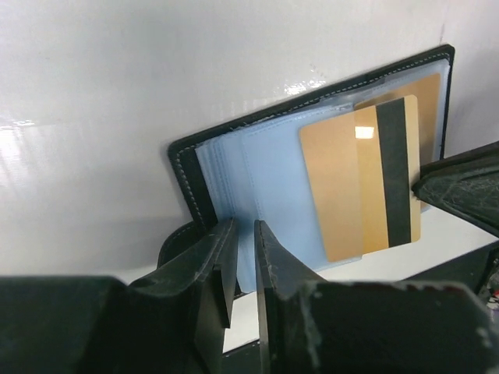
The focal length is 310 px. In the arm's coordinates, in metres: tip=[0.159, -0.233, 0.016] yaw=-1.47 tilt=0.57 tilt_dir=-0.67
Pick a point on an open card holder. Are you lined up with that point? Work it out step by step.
Open card holder: at (274, 187)
Spot straight below the gripper: (242, 221)
Error right in the picture ≈ 0.016 m
Error up in the picture ≈ 0.016 m
Picture right, in the arm's axes = (cos(yaw), sin(yaw)) = (cos(-1.47), sin(-1.47)) = (0.101, -0.995)
Picture up, in the arm's axes = (-sin(yaw), cos(yaw)) = (0.995, 0.101)
Move = error right · picture right + error up · picture up = 0.016 · (0.101, -0.995) + 0.016 · (0.995, 0.101) = (0.018, -0.014) m
Target = tip + move = (0.159, -0.233) + (0.018, -0.014) = (0.177, -0.247) m
Length of the move = √(0.018² + (-0.014)²) = 0.023 m
Lined up (within 0.02 m)? 0.023 ≥ 0.02, so no
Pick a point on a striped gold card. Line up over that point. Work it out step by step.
Striped gold card: at (366, 179)
Spot straight below the gripper: (242, 221)
Error right in the picture ≈ 0.064 m
Error up in the picture ≈ 0.017 m
Picture right, in the arm's axes = (cos(yaw), sin(yaw)) = (cos(-1.47), sin(-1.47)) = (0.101, -0.995)
Picture up, in the arm's axes = (-sin(yaw), cos(yaw)) = (0.995, 0.101)
Move = error right · picture right + error up · picture up = 0.064 · (0.101, -0.995) + 0.017 · (0.995, 0.101) = (0.023, -0.062) m
Target = tip + move = (0.159, -0.233) + (0.023, -0.062) = (0.182, -0.295) m
Length of the move = √(0.023² + (-0.062)²) = 0.066 m
Lined up before the move (within 0.02 m)? 0.066 ≥ 0.02, so no
